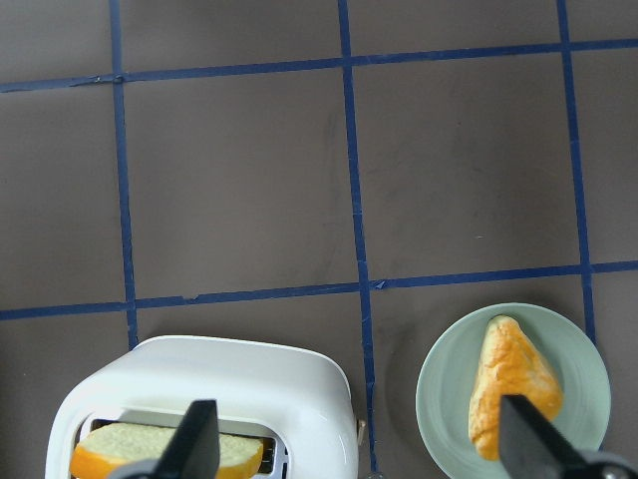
Of the point at (221, 191) and the point at (515, 445), the lower depth value goes to the point at (515, 445).
Of the point at (222, 370) and the point at (173, 29), the lower depth value goes to the point at (222, 370).
In the real scene, the point at (222, 370) and the point at (221, 191) are separated by 19.7 cm, point to point.
From the lens, the point at (171, 173) is about 49.0 cm away.
